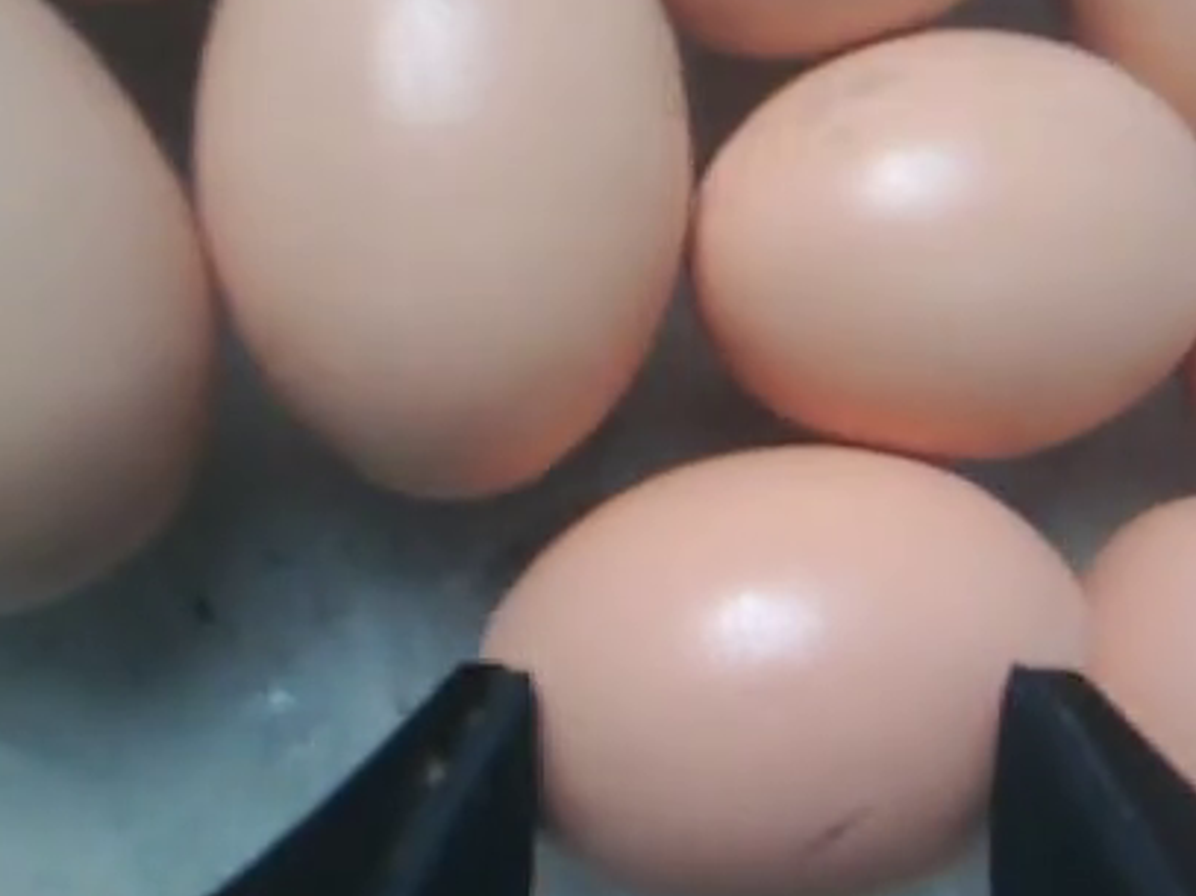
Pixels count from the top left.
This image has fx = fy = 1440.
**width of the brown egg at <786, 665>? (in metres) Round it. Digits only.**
0.05

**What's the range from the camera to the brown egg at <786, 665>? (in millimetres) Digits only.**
112

